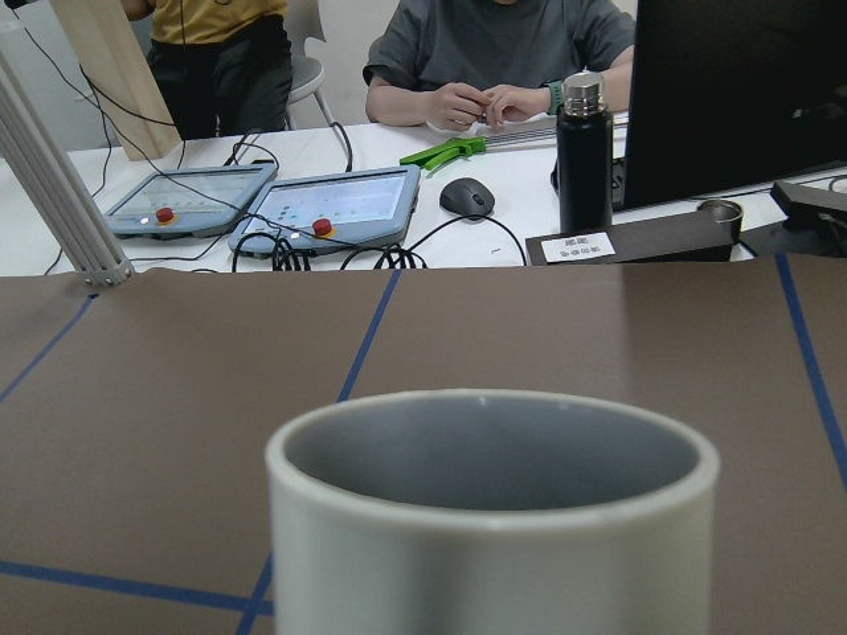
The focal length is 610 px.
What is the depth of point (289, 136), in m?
1.39
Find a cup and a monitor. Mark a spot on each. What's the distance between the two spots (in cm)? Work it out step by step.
Cup: pixel (524, 475), depth ~ 15.0 cm
Monitor: pixel (739, 99), depth ~ 60.6 cm
Gap across the image ~ 38.3 cm
Depth gap = 60.6 - 15.0 = 45.6 cm
Total distance = sqrt(gap across the image**2 + depth gap**2) = sqrt(38.3**2 + 45.6**2) = 59.6 cm
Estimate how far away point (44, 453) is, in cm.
58.8
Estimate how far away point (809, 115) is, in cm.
63.3
